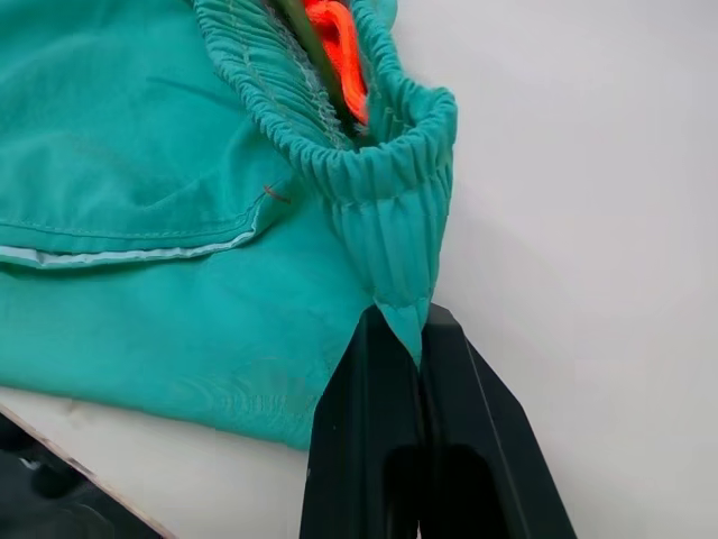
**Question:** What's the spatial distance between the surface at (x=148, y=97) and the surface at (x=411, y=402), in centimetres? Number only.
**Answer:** 14.8

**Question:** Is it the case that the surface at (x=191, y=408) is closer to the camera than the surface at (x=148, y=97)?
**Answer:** Yep.

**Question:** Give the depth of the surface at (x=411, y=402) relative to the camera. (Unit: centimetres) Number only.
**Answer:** 6.2

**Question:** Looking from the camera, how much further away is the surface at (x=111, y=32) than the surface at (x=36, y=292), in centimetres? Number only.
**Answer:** 3.3

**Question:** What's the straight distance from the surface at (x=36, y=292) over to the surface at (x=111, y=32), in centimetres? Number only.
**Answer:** 10.1

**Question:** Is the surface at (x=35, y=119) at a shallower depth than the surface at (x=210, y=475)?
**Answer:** Nope.

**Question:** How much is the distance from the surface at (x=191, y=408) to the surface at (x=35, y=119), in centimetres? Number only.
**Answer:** 11.4

